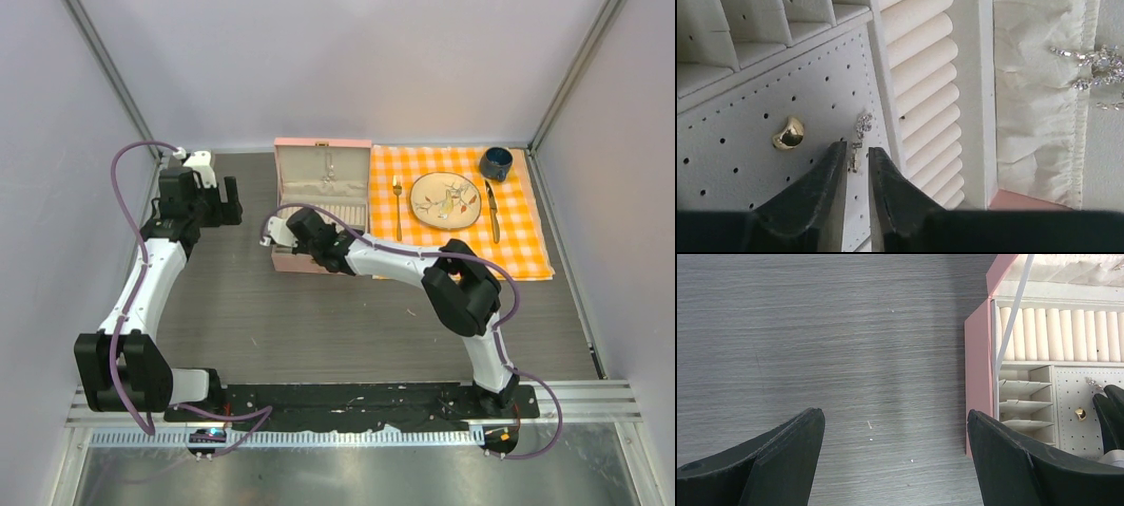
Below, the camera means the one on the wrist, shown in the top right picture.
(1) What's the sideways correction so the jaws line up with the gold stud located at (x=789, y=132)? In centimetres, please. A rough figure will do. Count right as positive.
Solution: -2
